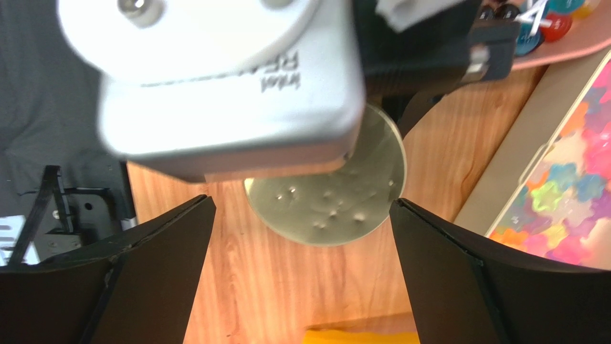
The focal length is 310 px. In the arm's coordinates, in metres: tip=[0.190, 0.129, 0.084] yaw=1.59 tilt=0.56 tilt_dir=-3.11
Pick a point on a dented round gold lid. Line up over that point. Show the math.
Dented round gold lid: pixel (323, 209)
Where the gripper would land: (300, 200)
Error right in the image ≈ 0.012 m
Error up in the image ≈ -0.005 m
Image right, in the arm's axes = (cos(yaw), sin(yaw)) = (cos(1.59), sin(1.59)) = (-0.019, 1.000)
Image up, in the arm's axes = (-sin(yaw), cos(yaw)) = (-1.000, -0.019)
Move = error right × image right + error up × image up = 0.012 × (-0.019, 1.000) + (-0.005) × (-1.000, -0.019) = (0.005, 0.012) m
New position = tip + move = (0.190, 0.129) + (0.005, 0.012) = (0.195, 0.141) m
Distance to move = √(0.005² + 0.012²) = 0.013 m
Lined up before the move (within 0.02 m)? 0.013 < 0.02, so yes
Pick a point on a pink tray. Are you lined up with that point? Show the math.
Pink tray: pixel (586, 39)
Where the gripper would land: (300, 200)
Error right in the image ≈ 0.150 m
Error up in the image ≈ 0.076 m
Image right, in the arm's axes = (cos(yaw), sin(yaw)) = (cos(1.59), sin(1.59)) = (-0.019, 1.000)
Image up, in the arm's axes = (-sin(yaw), cos(yaw)) = (-1.000, -0.019)
Move = error right × image right + error up × image up = 0.150 × (-0.019, 1.000) + 0.076 × (-1.000, -0.019) = (-0.079, 0.149) m
New position = tip + move = (0.190, 0.129) + (-0.079, 0.149) = (0.111, 0.278) m
Distance to move = √((-0.079)² + 0.149²) = 0.169 m
Lined up (within 0.02 m)? 0.169 ≥ 0.02, so no
